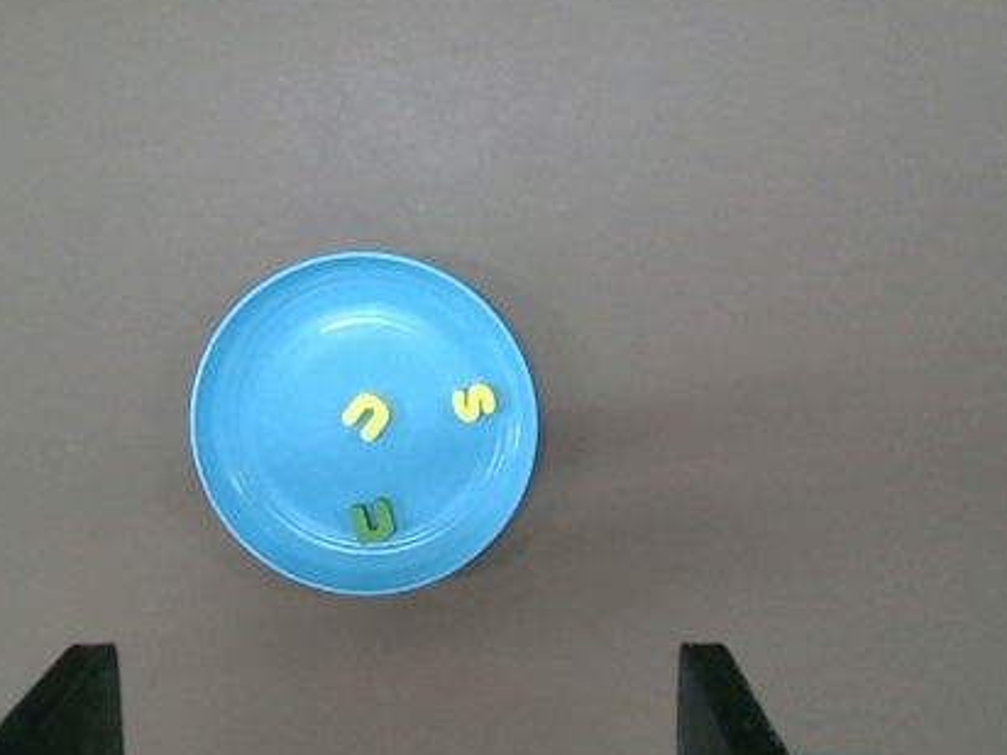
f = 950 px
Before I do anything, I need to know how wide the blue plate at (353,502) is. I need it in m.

roughly 0.196 m

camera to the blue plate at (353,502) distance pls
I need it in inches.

The depth is 21.9 in.

